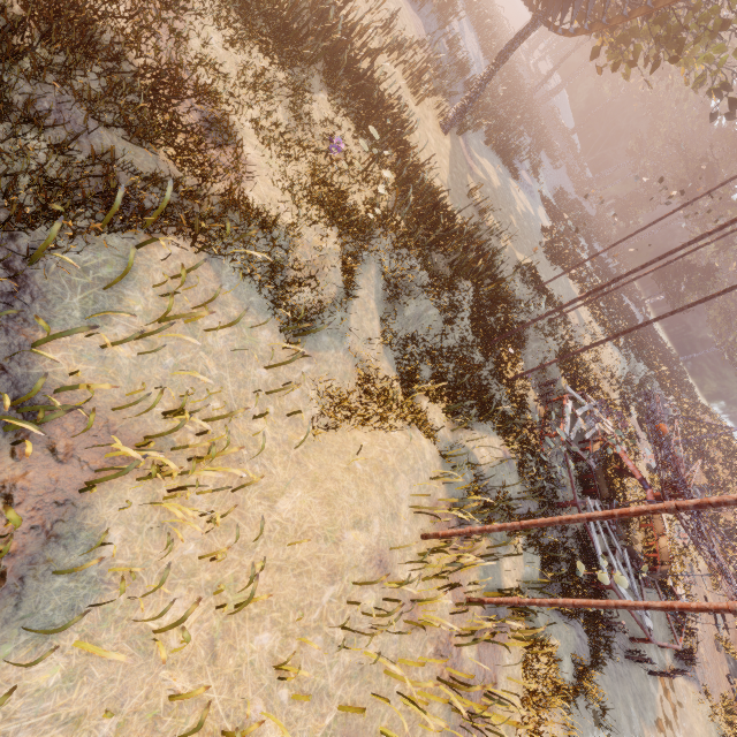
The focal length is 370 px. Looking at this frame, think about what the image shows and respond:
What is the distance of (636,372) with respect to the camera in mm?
36156

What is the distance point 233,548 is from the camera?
654cm

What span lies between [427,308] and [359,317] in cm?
318

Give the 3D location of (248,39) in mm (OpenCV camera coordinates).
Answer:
(-3199, -8741, 9797)

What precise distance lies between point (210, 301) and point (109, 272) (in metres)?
1.55

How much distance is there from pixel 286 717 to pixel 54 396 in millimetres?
5912

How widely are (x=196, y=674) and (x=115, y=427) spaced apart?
3789 mm

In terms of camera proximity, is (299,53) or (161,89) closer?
(161,89)

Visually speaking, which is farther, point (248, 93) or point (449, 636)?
point (248, 93)

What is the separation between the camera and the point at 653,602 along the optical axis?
6.91 m

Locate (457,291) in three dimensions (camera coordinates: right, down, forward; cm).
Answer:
(351, -301, 1450)

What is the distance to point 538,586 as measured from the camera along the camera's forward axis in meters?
13.0

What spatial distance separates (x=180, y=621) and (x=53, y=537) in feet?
6.38

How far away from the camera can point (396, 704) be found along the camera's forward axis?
23.8 feet

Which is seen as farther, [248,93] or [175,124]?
[248,93]

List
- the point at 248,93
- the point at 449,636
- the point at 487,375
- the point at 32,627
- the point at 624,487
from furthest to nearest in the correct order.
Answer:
1. the point at 624,487
2. the point at 487,375
3. the point at 248,93
4. the point at 449,636
5. the point at 32,627

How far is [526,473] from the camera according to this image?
15.3 m

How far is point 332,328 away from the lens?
1014 cm

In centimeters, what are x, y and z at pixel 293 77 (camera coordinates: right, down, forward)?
(-235, -907, 1150)

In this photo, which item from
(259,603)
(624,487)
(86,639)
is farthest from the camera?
(624,487)

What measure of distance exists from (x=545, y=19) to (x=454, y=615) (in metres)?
25.2

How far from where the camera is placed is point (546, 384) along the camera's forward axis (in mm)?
19547

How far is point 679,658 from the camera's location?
17.0 m
